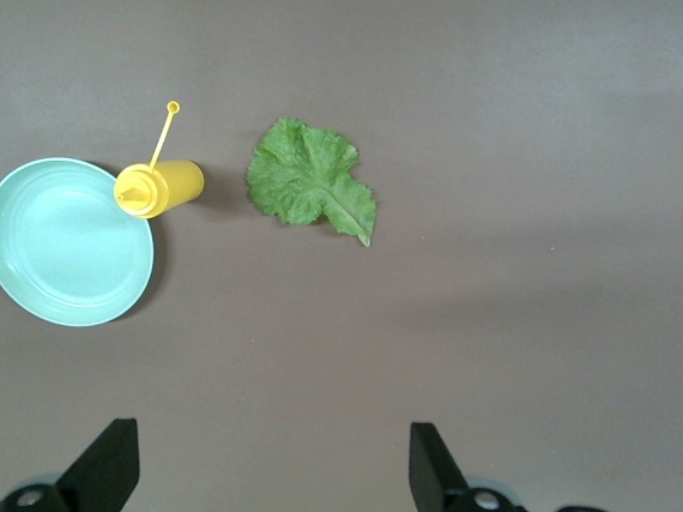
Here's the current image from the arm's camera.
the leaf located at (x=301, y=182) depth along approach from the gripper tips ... 0.38 m
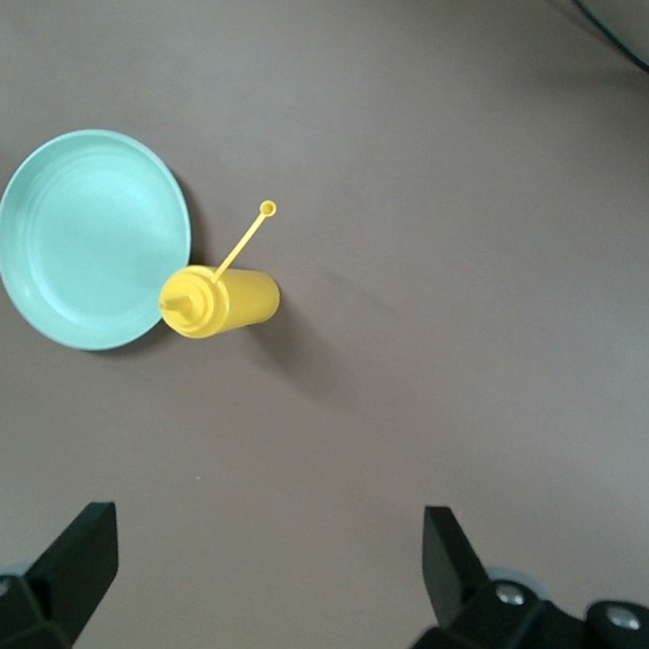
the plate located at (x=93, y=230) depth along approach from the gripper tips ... 0.35 m
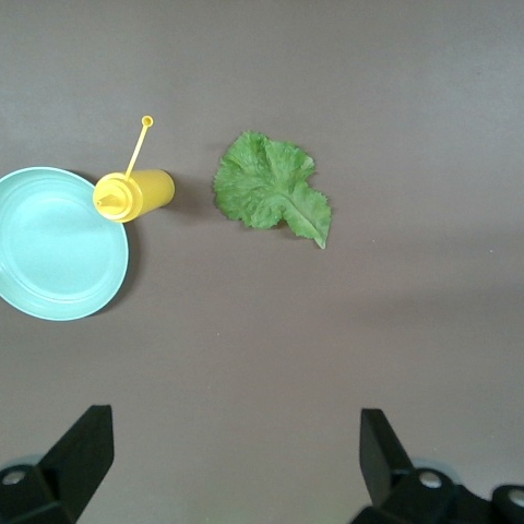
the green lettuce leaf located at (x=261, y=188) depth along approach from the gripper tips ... 0.38 m
